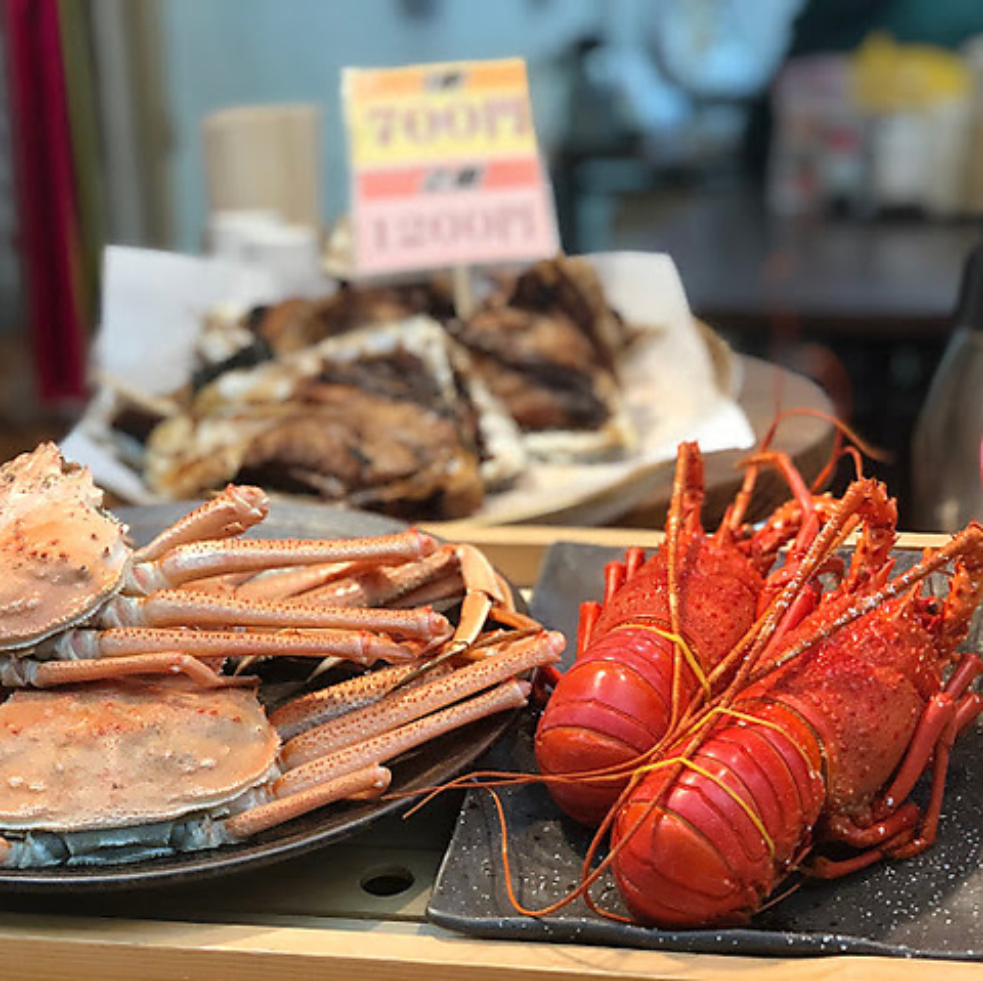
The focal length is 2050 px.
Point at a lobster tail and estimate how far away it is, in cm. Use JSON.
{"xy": [719, 822], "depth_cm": 73.6}
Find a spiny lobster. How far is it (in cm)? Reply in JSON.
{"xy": [662, 631], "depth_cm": 82.2}
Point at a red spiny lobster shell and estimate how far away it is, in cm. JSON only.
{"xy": [777, 771], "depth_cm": 75.9}
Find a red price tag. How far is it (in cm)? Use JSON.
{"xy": [445, 166], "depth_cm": 116.7}
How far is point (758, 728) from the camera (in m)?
0.77
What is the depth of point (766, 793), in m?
0.75
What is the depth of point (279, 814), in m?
0.75
